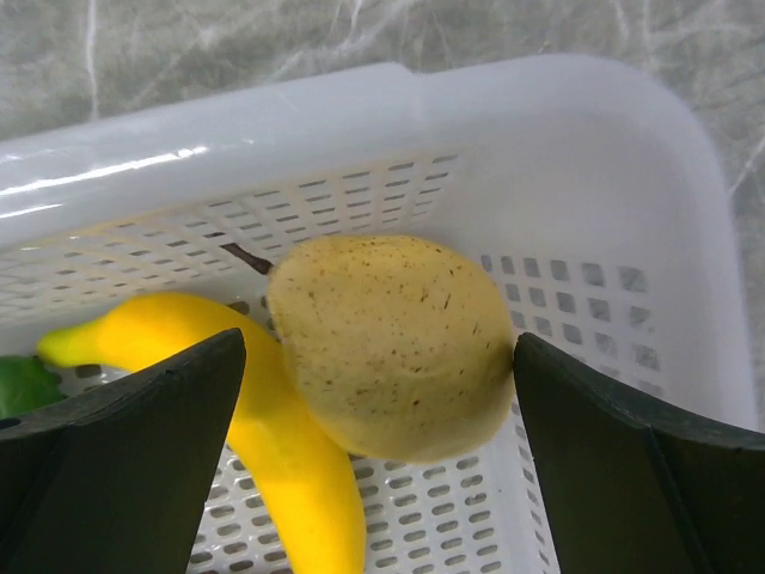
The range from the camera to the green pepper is 0.163 metres.
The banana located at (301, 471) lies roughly 0.057 metres from the fingertips.
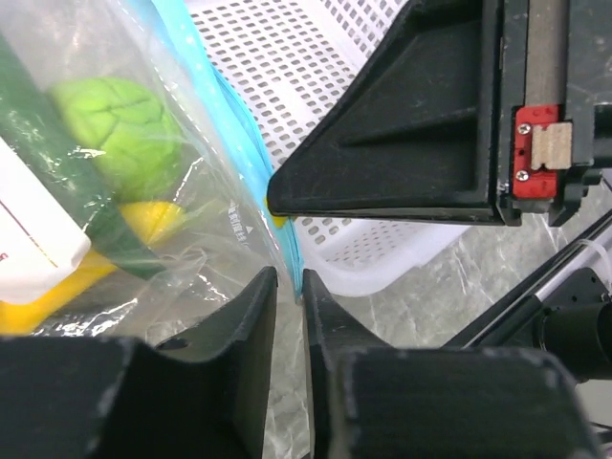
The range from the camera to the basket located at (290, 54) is 0.377 metres.
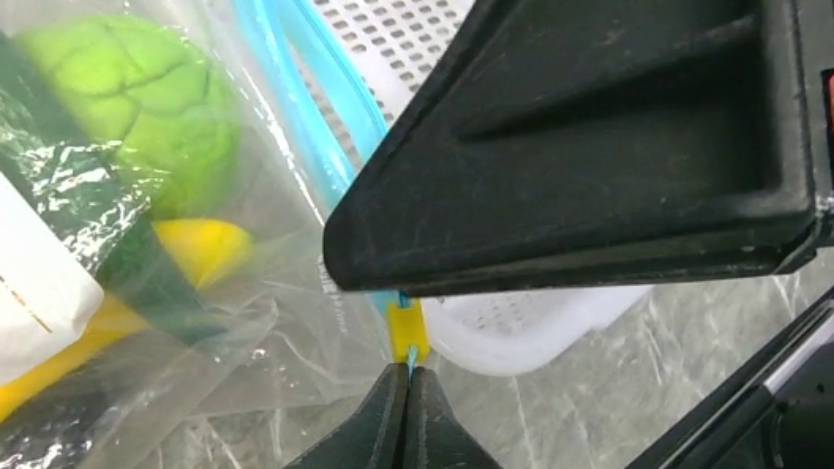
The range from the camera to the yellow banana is 0.209 metres.
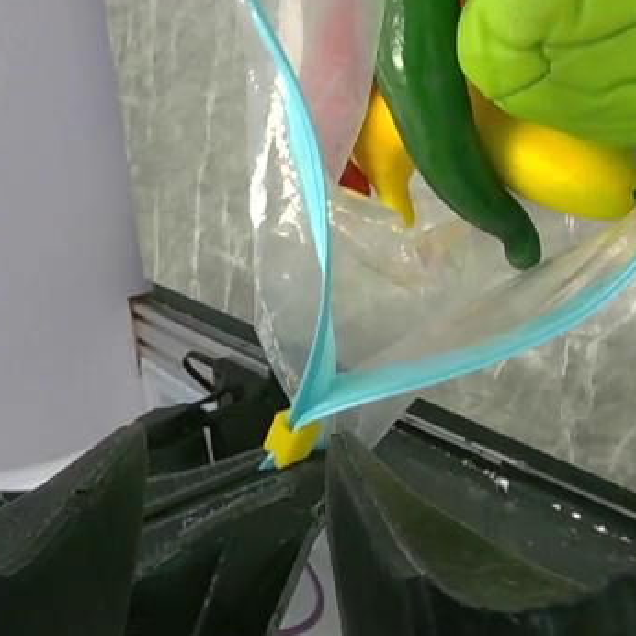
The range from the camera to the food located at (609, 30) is 0.148 metres.
